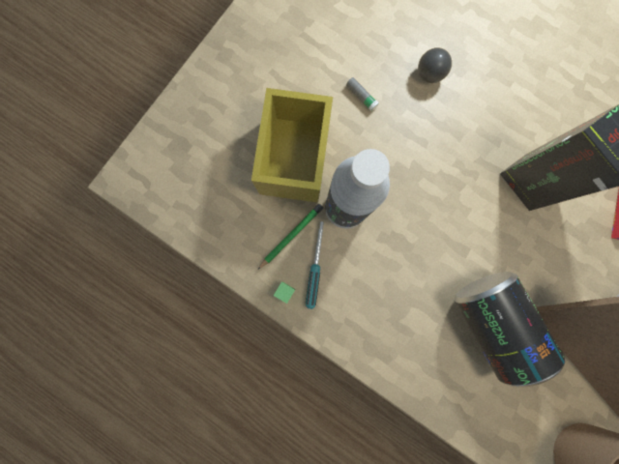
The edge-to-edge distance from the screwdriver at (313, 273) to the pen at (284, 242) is 0.9 centimeters.
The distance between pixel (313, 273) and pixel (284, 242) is 5.4 centimeters.
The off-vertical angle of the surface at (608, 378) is 18 degrees.
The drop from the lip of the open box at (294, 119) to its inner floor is 6.4 centimeters.
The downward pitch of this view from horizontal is 83 degrees.
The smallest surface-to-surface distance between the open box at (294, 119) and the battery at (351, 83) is 5.0 centimeters.
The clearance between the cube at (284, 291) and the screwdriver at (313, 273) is 1.4 centimeters.
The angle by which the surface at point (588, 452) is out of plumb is 6 degrees.
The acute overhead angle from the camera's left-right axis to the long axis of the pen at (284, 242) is 46 degrees.
